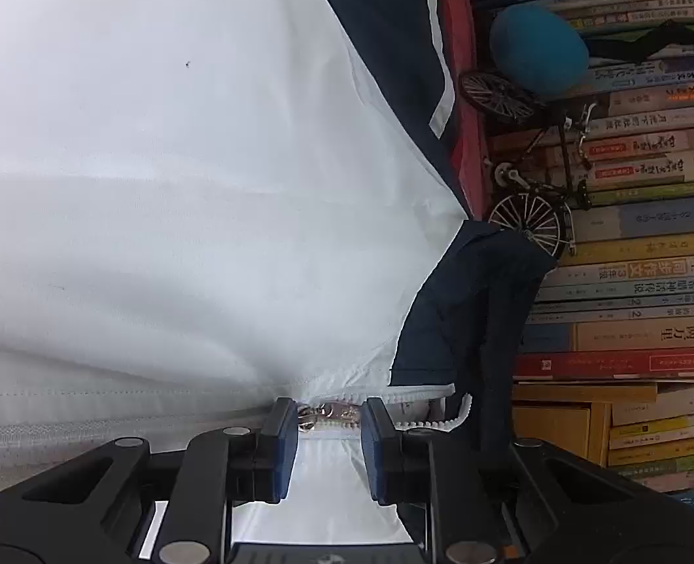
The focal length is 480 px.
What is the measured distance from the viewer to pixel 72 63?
0.312ft

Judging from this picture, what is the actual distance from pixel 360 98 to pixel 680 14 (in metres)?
0.302

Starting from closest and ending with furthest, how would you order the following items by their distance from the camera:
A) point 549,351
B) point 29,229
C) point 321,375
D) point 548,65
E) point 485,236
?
point 29,229, point 321,375, point 485,236, point 548,65, point 549,351

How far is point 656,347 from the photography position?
12.10 inches

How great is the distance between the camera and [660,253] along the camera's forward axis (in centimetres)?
32.2

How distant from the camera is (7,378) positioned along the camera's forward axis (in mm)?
84

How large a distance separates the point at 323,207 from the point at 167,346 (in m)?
0.077

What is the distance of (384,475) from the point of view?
0.091 m

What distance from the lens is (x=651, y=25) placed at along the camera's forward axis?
293 mm

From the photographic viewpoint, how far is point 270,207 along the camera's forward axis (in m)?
0.151

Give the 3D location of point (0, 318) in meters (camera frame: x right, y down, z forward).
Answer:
(-0.071, 0.007, 0.083)

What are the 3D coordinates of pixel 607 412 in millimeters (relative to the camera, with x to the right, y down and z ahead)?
(191, 94, 315)

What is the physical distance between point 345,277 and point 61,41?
12.4cm

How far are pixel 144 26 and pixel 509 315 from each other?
24.6 centimetres

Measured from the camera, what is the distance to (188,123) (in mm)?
125

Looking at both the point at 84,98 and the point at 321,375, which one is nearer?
the point at 84,98

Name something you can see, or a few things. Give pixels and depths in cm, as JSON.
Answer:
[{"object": "model bicycle", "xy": [530, 158], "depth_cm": 35.4}, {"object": "navy collar", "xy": [477, 315], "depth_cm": 27.3}]

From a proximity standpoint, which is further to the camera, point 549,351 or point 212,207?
point 549,351
